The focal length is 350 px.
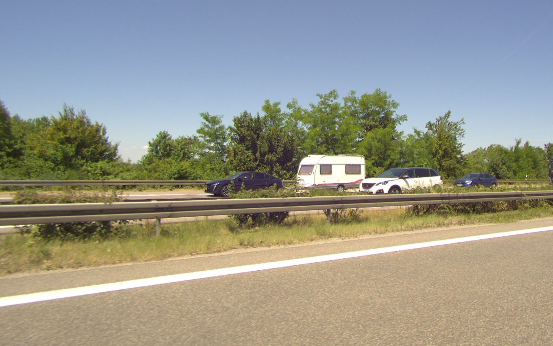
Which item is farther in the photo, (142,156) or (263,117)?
(263,117)

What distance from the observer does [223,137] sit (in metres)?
33.0

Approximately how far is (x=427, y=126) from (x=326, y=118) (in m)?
17.3

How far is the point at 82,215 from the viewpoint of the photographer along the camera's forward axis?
20.1 ft

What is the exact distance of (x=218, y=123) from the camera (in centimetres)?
3156

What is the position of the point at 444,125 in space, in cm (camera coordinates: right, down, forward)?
(2151, -589, 4428)

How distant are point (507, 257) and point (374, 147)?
35893mm

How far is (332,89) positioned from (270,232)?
31.9 m

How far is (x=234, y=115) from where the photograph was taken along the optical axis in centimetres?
3453

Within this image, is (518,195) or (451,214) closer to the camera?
(451,214)

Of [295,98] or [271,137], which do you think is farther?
[295,98]

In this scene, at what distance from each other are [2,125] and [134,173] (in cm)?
976

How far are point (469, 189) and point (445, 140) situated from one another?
3582 centimetres

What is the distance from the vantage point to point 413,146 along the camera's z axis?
131 feet

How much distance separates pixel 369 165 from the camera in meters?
24.6

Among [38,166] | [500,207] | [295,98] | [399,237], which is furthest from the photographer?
[295,98]

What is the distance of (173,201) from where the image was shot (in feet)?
22.2

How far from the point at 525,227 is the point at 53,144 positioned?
89.8 ft

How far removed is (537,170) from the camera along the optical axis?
55763 millimetres

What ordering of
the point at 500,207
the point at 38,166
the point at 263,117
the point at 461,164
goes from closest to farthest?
1. the point at 500,207
2. the point at 38,166
3. the point at 263,117
4. the point at 461,164

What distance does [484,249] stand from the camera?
6.28 metres

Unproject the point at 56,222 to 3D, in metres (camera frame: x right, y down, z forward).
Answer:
(-3.69, 0.80, 6.20)

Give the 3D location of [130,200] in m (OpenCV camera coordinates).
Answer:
(-2.55, 0.46, 6.38)
